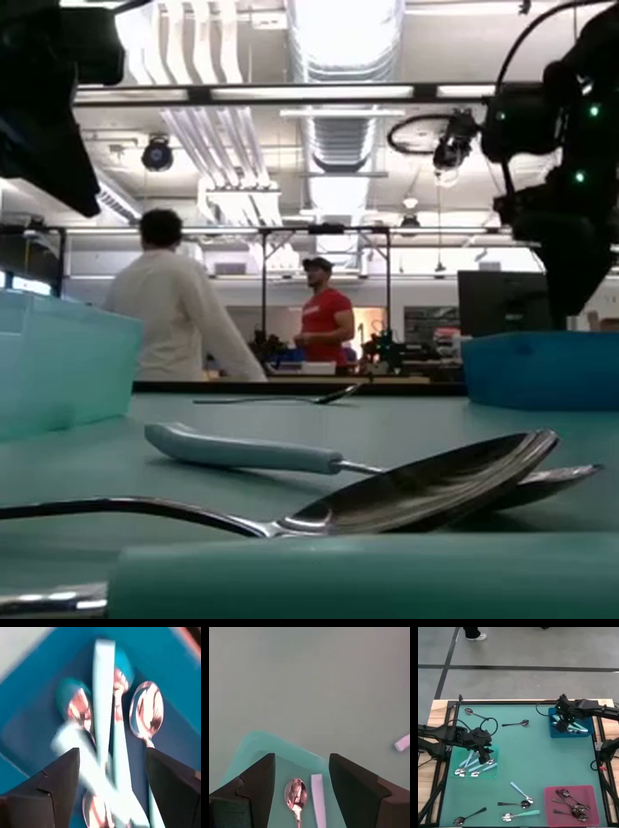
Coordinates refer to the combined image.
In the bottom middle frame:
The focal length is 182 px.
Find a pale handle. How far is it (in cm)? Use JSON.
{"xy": [317, 794], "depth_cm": 23.9}
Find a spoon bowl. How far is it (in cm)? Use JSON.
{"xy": [296, 794], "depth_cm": 23.2}
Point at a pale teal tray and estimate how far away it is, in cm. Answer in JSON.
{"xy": [252, 747], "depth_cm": 24.8}
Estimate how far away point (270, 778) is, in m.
0.087
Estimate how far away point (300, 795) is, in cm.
23.3
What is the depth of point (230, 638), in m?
0.285
